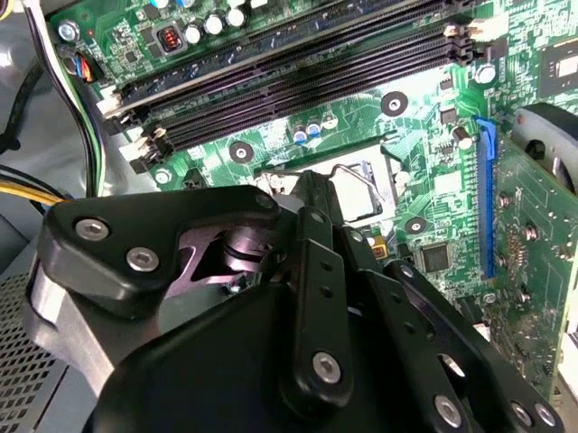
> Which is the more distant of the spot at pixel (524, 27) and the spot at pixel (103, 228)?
the spot at pixel (524, 27)
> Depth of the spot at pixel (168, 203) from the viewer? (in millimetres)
90 millimeters
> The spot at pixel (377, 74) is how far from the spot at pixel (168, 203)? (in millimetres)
105 millimeters
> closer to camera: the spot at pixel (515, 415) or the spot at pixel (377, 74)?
the spot at pixel (515, 415)
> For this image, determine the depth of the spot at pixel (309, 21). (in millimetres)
128 millimeters
